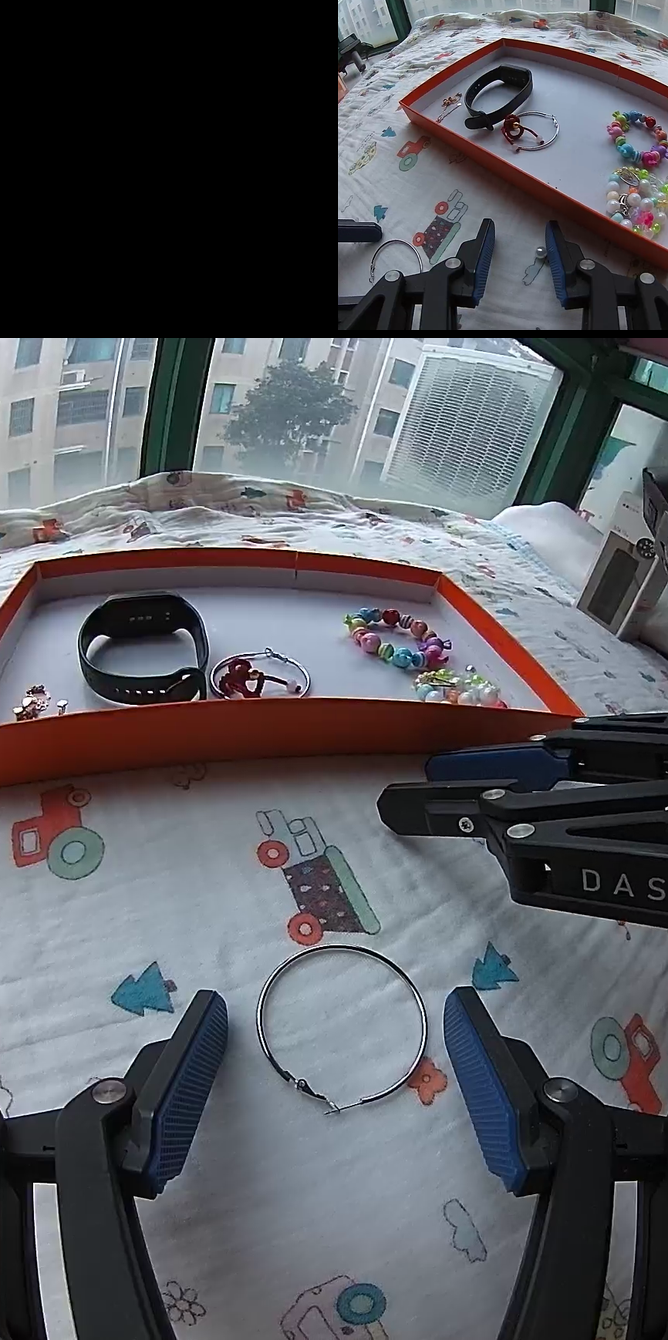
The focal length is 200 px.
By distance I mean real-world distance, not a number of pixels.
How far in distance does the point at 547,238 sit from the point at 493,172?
0.068 meters

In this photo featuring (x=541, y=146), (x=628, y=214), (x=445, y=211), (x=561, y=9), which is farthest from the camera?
(x=561, y=9)

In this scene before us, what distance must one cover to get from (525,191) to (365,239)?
0.446 feet

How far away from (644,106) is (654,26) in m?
0.316

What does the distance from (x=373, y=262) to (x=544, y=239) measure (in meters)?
0.137

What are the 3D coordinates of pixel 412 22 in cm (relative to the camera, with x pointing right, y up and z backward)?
(-31.8, 48.2, -52.2)

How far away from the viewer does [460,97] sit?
0.239 meters

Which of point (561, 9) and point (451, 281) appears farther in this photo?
point (561, 9)

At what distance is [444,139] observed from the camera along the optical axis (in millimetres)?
181

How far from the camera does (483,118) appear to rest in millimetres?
178

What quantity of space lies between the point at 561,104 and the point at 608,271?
174 millimetres

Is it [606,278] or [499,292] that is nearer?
[606,278]

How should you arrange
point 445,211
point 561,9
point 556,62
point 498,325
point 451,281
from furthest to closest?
point 561,9 → point 556,62 → point 445,211 → point 498,325 → point 451,281

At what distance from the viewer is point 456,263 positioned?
79mm

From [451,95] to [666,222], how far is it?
26.4 centimetres

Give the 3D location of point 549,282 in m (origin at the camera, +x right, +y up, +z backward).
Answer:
(0.027, -0.072, -0.107)

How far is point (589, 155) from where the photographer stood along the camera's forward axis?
0.520 ft

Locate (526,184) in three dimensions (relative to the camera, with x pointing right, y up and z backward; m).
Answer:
(0.015, -0.013, -0.133)

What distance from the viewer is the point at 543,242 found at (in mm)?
124

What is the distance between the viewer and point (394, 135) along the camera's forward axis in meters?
0.220

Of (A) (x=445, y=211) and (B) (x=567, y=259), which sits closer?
(B) (x=567, y=259)

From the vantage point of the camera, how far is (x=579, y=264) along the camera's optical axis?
0.076 m

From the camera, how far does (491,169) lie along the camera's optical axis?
6.14 inches
